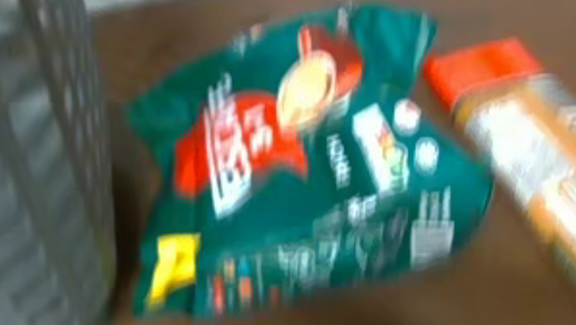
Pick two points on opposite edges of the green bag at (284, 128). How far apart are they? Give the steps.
Actual size ~ 17.8 cm
Edges: (260, 29), (324, 287)
Apparent size = sqrt((324 - 260)**2 + (287 - 29)**2) = 266 px
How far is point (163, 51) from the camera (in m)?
0.59
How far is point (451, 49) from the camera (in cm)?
55.5
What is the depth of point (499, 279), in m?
0.38
